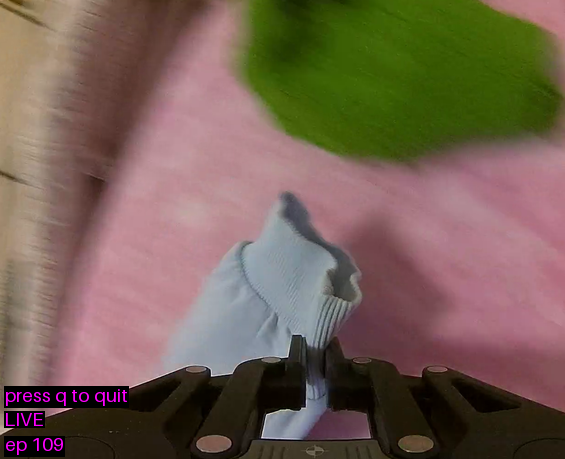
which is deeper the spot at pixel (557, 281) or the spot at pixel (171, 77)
spot at pixel (171, 77)
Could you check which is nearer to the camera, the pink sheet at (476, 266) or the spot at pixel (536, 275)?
spot at pixel (536, 275)
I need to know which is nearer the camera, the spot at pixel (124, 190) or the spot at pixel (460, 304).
spot at pixel (460, 304)
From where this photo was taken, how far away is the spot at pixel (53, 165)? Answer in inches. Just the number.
18.4
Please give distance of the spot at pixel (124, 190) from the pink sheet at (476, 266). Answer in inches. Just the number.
19.5
